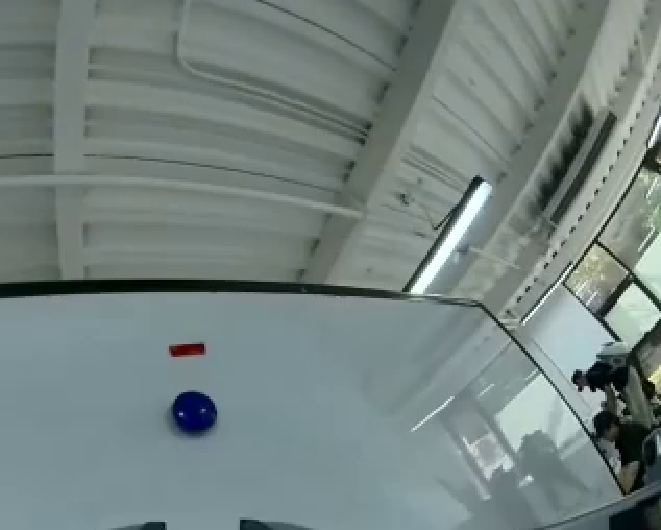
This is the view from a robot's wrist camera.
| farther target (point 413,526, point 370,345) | Point 370,345 |
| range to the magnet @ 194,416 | 6.2 in |
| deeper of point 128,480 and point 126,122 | Point 126,122 |
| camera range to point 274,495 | 5.8 in |
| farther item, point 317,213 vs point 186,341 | Point 317,213 |
